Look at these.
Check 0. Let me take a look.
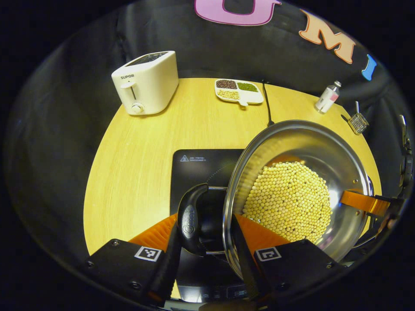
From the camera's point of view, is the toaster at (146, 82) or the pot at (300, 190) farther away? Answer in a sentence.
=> Of the pot at (300, 190) and the toaster at (146, 82), the more distant from the viewpoint is the toaster.
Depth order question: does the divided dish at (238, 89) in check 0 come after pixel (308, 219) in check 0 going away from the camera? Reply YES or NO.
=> YES.
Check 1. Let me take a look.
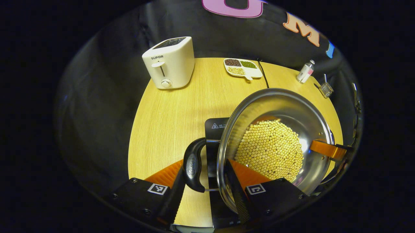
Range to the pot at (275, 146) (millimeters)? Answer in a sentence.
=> The picture puts the pot at (275, 146) at a depth of 171 mm.
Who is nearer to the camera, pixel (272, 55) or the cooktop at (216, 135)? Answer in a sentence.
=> Looking at pixel (272, 55) and the cooktop at (216, 135), what sits nearer the lens is the cooktop at (216, 135).
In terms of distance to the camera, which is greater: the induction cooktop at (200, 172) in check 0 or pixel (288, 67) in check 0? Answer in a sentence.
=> Comparing how far the induction cooktop at (200, 172) in check 0 and pixel (288, 67) in check 0 are from the camera, the farther is pixel (288, 67) in check 0.
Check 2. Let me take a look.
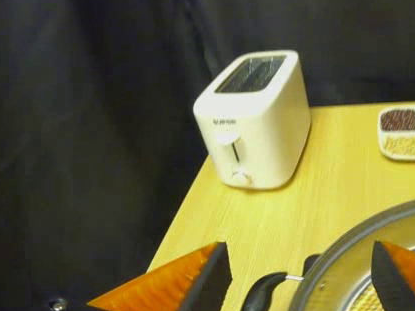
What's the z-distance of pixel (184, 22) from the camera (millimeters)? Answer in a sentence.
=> From where the picture was taken, pixel (184, 22) is about 609 mm away.
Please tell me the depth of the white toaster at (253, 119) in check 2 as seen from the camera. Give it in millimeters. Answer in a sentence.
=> Seen from the camera, the white toaster at (253, 119) in check 2 lies at a depth of 394 mm.
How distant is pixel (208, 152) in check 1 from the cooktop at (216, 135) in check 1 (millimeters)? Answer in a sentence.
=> The real-world distance between the cooktop at (216, 135) in check 1 and pixel (208, 152) in check 1 is approximately 40 mm.
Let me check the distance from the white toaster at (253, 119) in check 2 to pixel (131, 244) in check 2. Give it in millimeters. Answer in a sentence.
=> The distance separating the white toaster at (253, 119) in check 2 and pixel (131, 244) in check 2 is roughly 285 mm.
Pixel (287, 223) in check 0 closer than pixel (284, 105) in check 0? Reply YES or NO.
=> YES.
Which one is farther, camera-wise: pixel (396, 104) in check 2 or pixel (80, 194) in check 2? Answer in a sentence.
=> For pixel (396, 104) in check 2 versus pixel (80, 194) in check 2, the deeper object is pixel (396, 104) in check 2.
